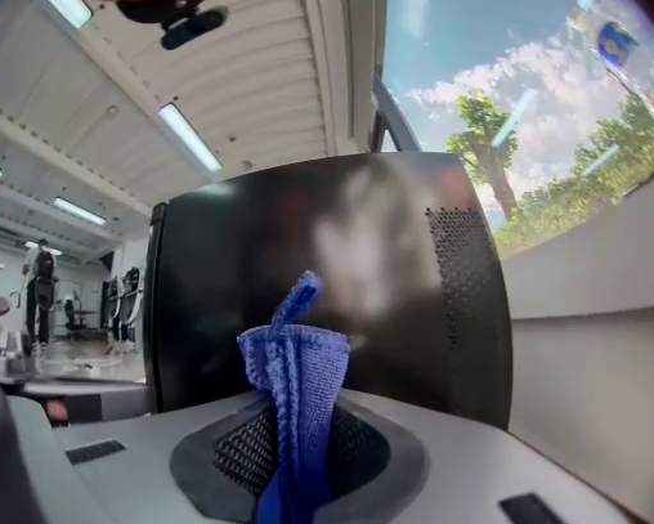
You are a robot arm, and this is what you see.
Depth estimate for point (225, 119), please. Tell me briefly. 216cm from the camera.
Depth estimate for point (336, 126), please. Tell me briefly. 237cm from the camera.
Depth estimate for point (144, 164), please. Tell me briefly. 229cm from the camera.
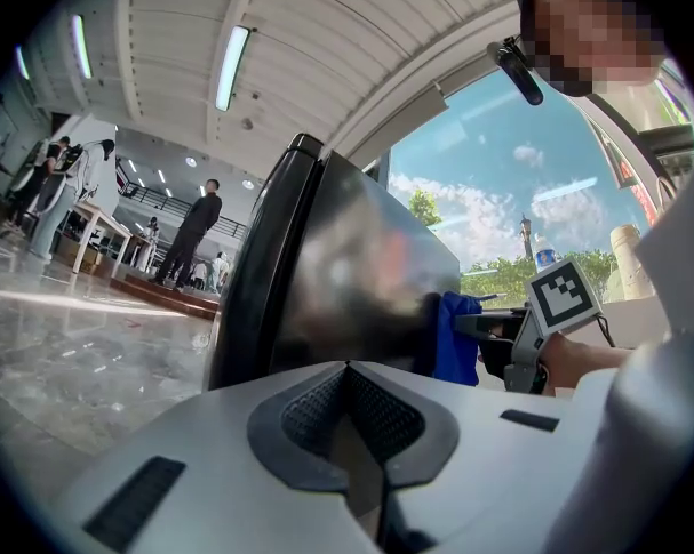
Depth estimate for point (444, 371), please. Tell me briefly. 22cm from the camera.
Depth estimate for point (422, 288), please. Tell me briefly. 24cm from the camera.
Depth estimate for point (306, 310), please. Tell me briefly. 13cm from the camera.
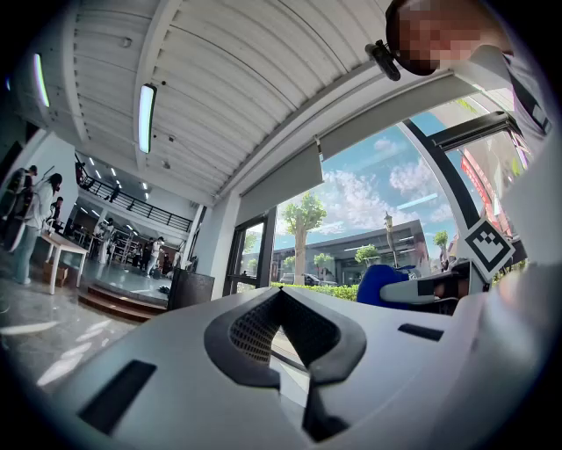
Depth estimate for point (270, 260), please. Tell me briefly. 150cm from the camera.
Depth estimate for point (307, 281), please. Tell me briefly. 123cm from the camera.
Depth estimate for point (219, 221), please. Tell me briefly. 241cm from the camera.
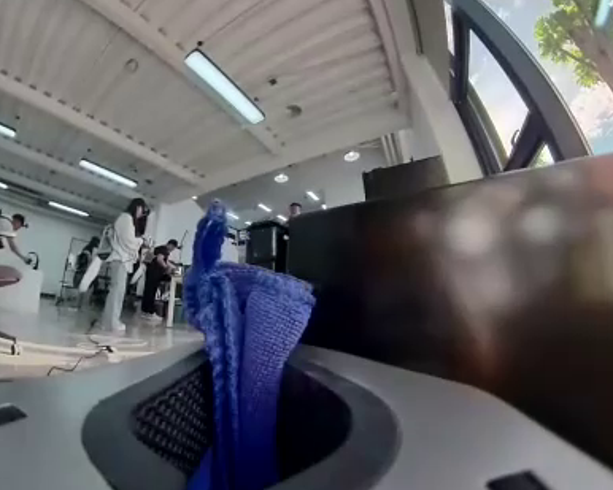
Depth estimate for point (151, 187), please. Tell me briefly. 464cm from the camera.
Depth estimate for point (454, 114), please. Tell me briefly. 176cm from the camera.
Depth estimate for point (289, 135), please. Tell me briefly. 363cm from the camera.
